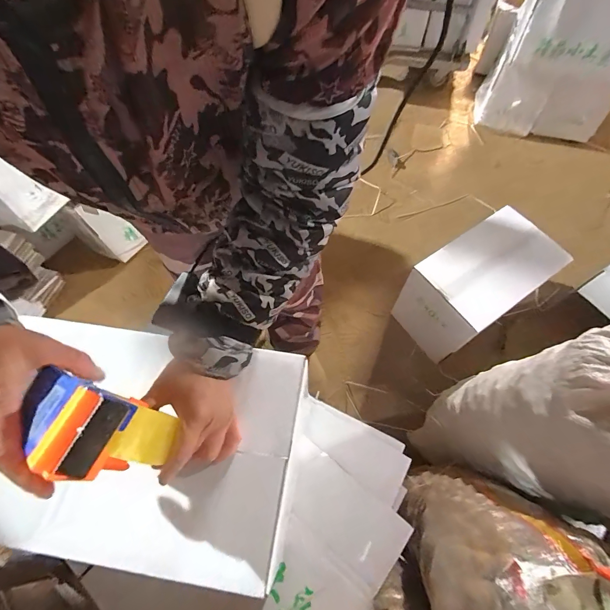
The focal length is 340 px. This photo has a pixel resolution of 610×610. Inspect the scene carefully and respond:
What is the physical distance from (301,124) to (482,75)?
2.04 meters

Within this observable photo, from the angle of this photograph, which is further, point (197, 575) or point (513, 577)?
point (513, 577)

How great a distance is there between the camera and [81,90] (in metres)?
0.18

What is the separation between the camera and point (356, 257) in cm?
130.9

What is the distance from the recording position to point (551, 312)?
102.8cm

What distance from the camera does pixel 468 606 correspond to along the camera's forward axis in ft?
1.29

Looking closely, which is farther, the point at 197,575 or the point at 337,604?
the point at 337,604

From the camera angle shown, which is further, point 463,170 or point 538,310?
point 463,170

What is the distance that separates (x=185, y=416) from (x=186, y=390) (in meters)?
0.03

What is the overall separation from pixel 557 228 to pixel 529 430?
1025 mm

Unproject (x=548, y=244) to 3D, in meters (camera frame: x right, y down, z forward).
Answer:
(0.677, -0.168, 0.937)

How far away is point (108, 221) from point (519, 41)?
1693 mm

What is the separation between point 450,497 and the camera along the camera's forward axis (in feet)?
2.11

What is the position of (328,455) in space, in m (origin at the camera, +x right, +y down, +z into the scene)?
(0.045, 0.287, 0.642)

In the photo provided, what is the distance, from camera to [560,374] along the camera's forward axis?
0.52m

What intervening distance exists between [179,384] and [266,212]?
0.641ft

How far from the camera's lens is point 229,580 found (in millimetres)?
327

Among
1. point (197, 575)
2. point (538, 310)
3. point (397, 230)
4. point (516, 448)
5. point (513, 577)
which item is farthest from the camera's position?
point (397, 230)

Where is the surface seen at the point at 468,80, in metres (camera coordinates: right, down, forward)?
(0.816, -1.119, 1.683)

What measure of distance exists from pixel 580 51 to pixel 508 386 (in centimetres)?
141.6

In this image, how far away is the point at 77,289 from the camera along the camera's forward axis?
124.2 centimetres

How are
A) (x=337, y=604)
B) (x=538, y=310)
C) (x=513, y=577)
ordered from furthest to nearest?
(x=538, y=310)
(x=337, y=604)
(x=513, y=577)

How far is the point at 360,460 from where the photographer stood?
643mm
